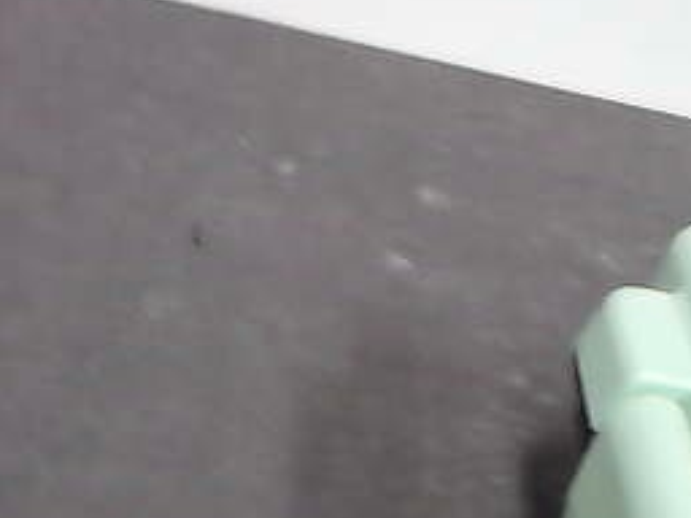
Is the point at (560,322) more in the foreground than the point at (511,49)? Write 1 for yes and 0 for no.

1

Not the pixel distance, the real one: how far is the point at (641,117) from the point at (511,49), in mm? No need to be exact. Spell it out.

eighty-six millimetres

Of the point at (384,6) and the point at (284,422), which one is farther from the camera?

the point at (384,6)

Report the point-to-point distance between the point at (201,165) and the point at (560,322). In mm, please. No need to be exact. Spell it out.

one hundred sixty-two millimetres

